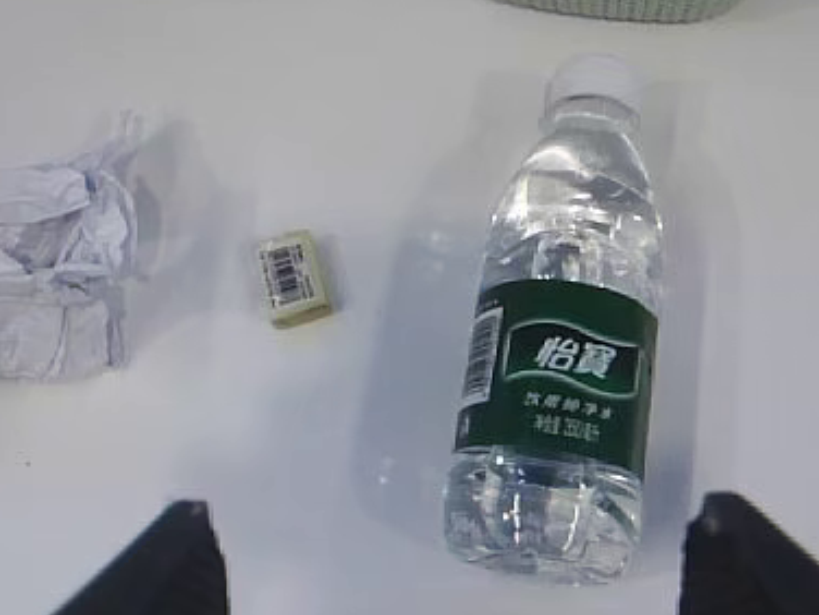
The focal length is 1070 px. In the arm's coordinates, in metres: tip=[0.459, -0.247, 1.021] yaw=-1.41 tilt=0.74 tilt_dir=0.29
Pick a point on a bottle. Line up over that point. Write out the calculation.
Bottle: pixel (545, 502)
Where the gripper would land: (518, 598)
Error right in the image ≈ 0.010 m
Error up in the image ≈ 0.025 m
Image right, in the arm's axes = (cos(yaw), sin(yaw)) = (cos(-1.41), sin(-1.41)) = (0.160, -0.987)
Image up, in the arm's axes = (-sin(yaw), cos(yaw)) = (0.987, 0.160)
Move = error right × image right + error up × image up = 0.010 × (0.160, -0.987) + 0.025 × (0.987, 0.160) = (0.026, -0.006) m
Goal = tip + move = (0.459, -0.247) + (0.026, -0.006) = (0.485, -0.253) m
Length of the move = √(0.026² + (-0.006)²) = 0.027 m
Lined up already (within 0.02 m)? 0.027 ≥ 0.02, so no
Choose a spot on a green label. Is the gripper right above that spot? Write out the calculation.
Green label: pixel (560, 371)
Where the gripper would land: (518, 598)
Error right in the image ≈ 0.016 m
Error up in the image ≈ 0.062 m
Image right, in the arm's axes = (cos(yaw), sin(yaw)) = (cos(-1.41), sin(-1.41)) = (0.160, -0.987)
Image up, in the arm's axes = (-sin(yaw), cos(yaw)) = (0.987, 0.160)
Move = error right × image right + error up × image up = 0.016 × (0.160, -0.987) + 0.062 × (0.987, 0.160) = (0.064, -0.006) m
Goal = tip + move = (0.459, -0.247) + (0.064, -0.006) = (0.523, -0.253) m
Length of the move = √(0.064² + (-0.006)²) = 0.064 m
Lined up (within 0.02 m)? 0.064 ≥ 0.02, so no
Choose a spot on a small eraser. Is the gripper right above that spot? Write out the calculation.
Small eraser: pixel (288, 258)
Where the gripper would land: (518, 598)
Error right in the image ≈ -0.081 m
Error up in the image ≈ 0.120 m
Image right, in the arm's axes = (cos(yaw), sin(yaw)) = (cos(-1.41), sin(-1.41)) = (0.160, -0.987)
Image up, in the arm's axes = (-sin(yaw), cos(yaw)) = (0.987, 0.160)
Move = error right × image right + error up × image up = -0.081 × (0.160, -0.987) + 0.120 × (0.987, 0.160) = (0.105, 0.099) m
Goal = tip + move = (0.459, -0.247) + (0.105, 0.099) = (0.564, -0.148) m
Length of the move = √(0.105² + 0.099²) = 0.144 m
Lined up (within 0.02 m)? 0.144 ≥ 0.02, so no
